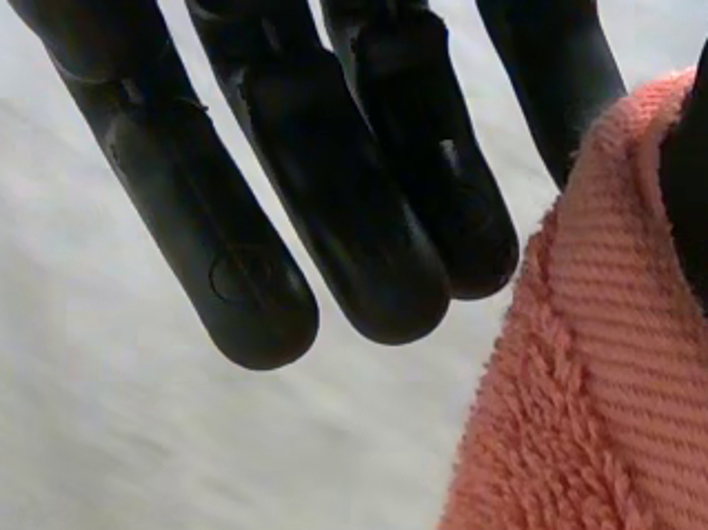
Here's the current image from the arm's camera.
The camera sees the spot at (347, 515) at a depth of 0.642 m.
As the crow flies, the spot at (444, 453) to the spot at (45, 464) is 0.290 m.
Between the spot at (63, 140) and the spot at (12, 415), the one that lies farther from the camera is the spot at (63, 140).
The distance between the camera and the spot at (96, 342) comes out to 0.629 m.
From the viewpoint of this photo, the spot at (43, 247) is 0.642 m away.
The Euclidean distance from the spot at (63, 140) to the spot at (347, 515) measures 0.342 m.
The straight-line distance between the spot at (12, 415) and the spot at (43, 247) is 0.121 m.
